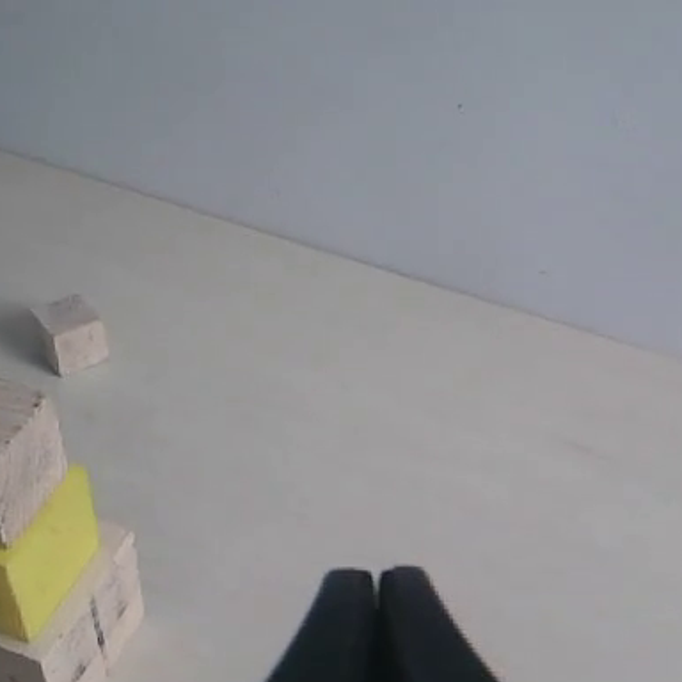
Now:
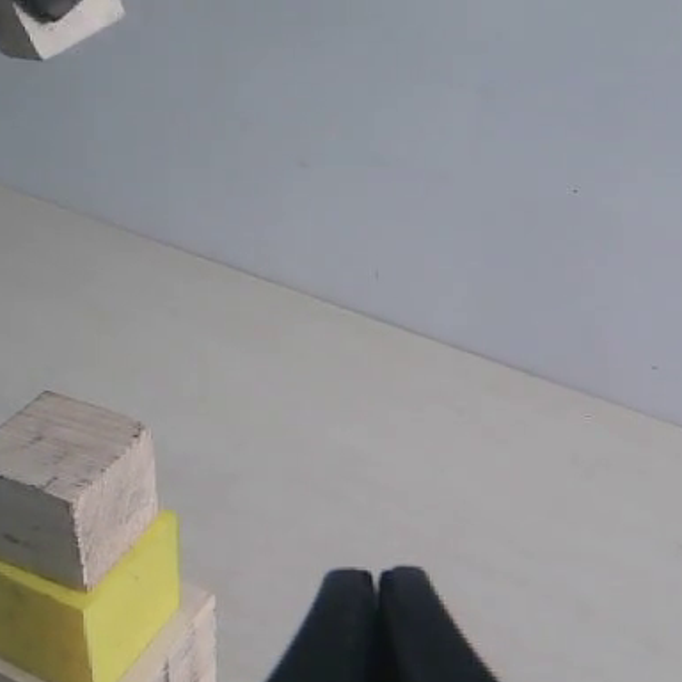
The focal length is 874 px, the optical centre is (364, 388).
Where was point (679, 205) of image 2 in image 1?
[553, 120]
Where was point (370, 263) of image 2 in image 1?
[267, 186]
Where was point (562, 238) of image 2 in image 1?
[447, 156]
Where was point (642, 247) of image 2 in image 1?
[522, 162]
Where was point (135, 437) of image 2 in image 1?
[36, 406]
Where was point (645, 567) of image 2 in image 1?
[531, 464]
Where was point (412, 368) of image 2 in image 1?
[315, 288]
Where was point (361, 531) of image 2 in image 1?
[272, 454]
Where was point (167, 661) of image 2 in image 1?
[93, 596]
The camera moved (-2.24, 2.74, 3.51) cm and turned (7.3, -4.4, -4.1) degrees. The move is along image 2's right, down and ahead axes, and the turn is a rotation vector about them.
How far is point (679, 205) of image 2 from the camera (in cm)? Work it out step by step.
Same point in image 1: (553, 120)
Lens distortion: small
With the camera's turn undone = (553, 120) rotated by (-7.3, 4.4, 4.1) degrees = (633, 250)
Disparity in x = 633 - 679 = -46 px
Pixels from centre = 633 - 364 = 269 px
Depth = (focal length × move right - pixels from centre × move ahead) / disparity = (874 × (-2.24) - 269 × 3.51) / (-46) = (-1957.76 - 944.19) / (-46) = -2901.95 / (-46) = 63.1 cm
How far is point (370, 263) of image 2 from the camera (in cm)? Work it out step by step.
Same point in image 1: (267, 186)
Lens distortion: small
With the camera's turn undone = (267, 186) rotated by (-7.3, 4.4, 4.1) degrees = (346, 297)
Disparity in y = 297 - 263 = 34 px
Pixels from centre = 297 - 388 = -91 px
Depth = (focal length × move down - pixels from centre × move ahead) / disparity = (874 × 2.74 - (-91) × 3.51) / 34 = (2394.76 - (-319.41)) / 34 = 2714.17 / 34 = 79.8 cm
